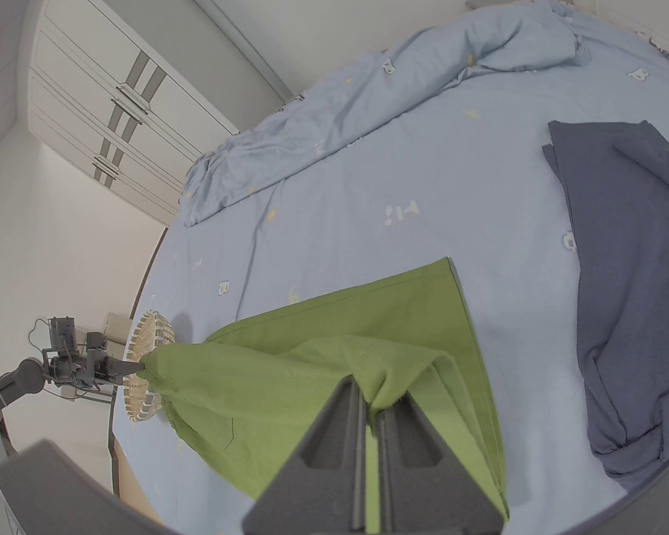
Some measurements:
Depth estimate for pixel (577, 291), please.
0.148 metres.
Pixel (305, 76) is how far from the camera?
1.207 metres.
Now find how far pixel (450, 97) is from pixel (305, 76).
1.268 metres.
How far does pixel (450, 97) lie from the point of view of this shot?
0.357 metres.
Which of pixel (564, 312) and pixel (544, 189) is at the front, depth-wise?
Pixel (564, 312).
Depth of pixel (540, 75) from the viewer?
0.253 metres.
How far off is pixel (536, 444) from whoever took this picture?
0.124 metres.
